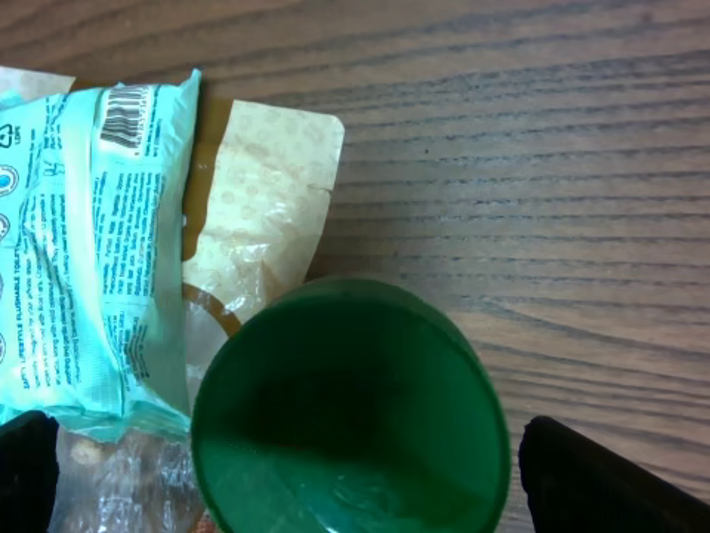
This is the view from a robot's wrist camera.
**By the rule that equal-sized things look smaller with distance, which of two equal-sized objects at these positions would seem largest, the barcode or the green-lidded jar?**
the green-lidded jar

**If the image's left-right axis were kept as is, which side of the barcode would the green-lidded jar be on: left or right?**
right

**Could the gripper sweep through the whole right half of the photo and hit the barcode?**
no

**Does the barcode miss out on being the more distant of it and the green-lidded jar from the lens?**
no

